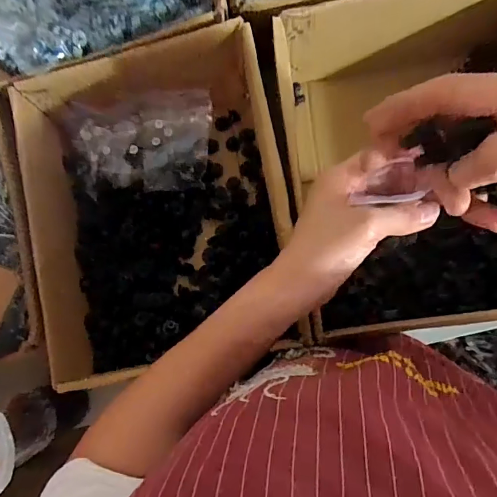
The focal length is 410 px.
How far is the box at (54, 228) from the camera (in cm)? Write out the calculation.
Edge pixels: (68, 68), (136, 376)
Actual size ≈ 34.5 cm
Size in pixels = sqrt((136 - 68)^2 + (376 - 68)^2) = 315 px
Distance = focal length * actual size / size in pixels = 410 * 34.5 / 315 = 44.9 cm
